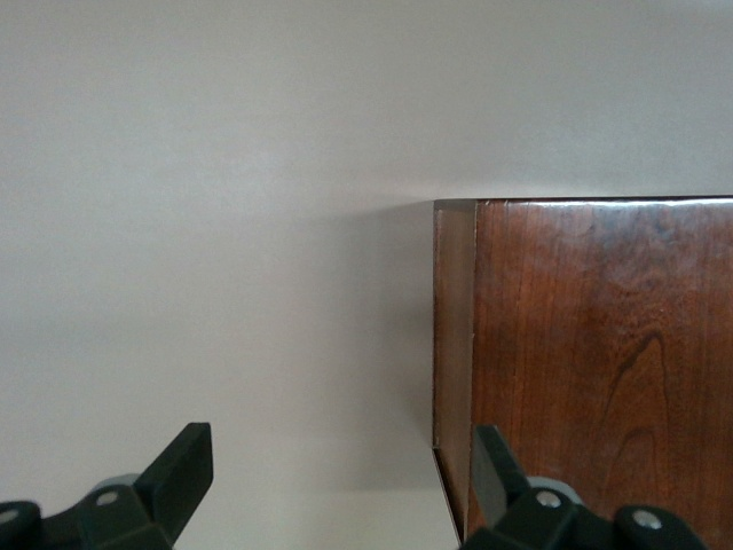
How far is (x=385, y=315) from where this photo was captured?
1.942 ft

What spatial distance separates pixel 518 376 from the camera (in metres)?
0.384

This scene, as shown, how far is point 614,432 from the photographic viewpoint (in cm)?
39.5

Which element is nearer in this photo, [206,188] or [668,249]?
[668,249]

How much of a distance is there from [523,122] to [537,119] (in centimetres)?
1.8

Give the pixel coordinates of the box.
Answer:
(594,344)

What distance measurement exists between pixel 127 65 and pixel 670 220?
608 millimetres

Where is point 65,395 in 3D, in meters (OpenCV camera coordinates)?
(-0.417, 0.159, 0.603)

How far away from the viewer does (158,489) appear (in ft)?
0.373

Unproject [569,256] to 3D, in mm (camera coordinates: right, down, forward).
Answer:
(166, -20, 367)

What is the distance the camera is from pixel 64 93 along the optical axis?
539mm

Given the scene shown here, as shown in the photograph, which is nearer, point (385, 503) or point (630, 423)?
point (630, 423)

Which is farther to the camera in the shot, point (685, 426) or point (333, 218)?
point (333, 218)

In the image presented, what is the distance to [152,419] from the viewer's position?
2.004 feet

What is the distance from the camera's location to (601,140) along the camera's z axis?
1.836ft

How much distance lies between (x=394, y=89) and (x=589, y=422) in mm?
425

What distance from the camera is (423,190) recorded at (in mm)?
566

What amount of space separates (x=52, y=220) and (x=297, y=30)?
1.288 ft
